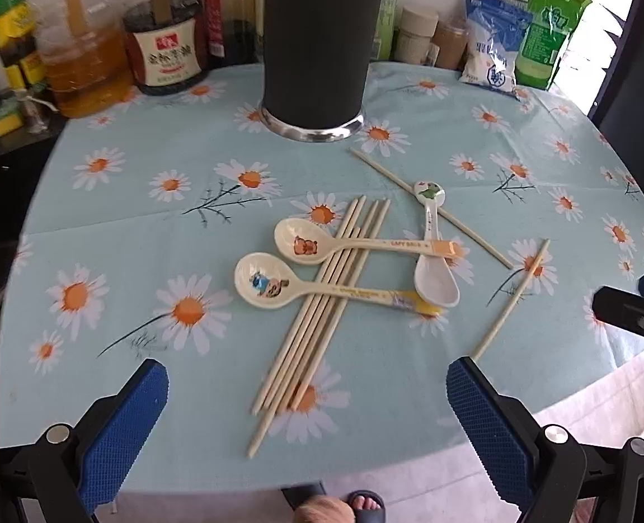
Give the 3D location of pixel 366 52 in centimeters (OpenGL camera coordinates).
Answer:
(4.3, 19.6, -28.0)

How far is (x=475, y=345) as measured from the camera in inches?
9.65

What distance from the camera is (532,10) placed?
0.375m

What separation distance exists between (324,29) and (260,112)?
141 millimetres

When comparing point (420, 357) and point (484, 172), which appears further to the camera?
point (484, 172)

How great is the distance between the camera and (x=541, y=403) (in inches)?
8.79

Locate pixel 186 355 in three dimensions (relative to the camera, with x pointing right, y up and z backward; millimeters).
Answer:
(-93, -65, -220)

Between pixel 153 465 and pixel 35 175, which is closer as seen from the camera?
pixel 153 465

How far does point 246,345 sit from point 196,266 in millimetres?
75

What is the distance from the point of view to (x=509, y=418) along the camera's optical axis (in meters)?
0.072

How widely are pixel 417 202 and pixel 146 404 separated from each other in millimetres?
281

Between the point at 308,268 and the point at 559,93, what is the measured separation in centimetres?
65.2

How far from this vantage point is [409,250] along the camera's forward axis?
26.7 cm

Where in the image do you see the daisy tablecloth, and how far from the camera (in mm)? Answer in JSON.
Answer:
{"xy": [141, 205], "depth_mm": 280}

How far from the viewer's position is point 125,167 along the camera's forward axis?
0.302 metres

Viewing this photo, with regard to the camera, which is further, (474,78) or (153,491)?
(474,78)

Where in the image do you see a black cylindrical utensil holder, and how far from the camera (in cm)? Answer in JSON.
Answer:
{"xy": [318, 54], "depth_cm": 26.1}

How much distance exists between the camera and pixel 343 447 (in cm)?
20.1

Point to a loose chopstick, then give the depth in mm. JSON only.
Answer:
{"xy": [461, 226], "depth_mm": 298}

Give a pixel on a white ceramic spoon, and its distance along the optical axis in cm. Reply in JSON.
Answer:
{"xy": [435, 272], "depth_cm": 26.7}

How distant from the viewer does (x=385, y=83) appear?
413mm
